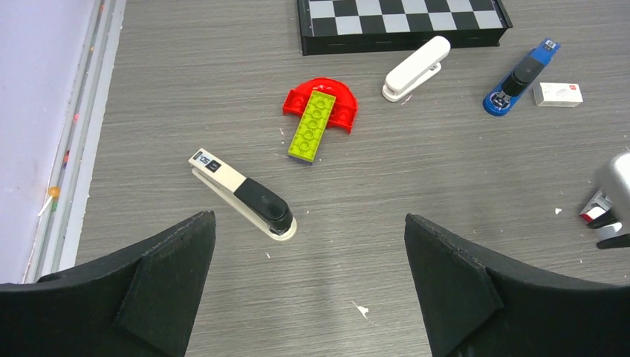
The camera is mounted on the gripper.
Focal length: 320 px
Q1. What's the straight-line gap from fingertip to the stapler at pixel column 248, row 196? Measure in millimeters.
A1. 202

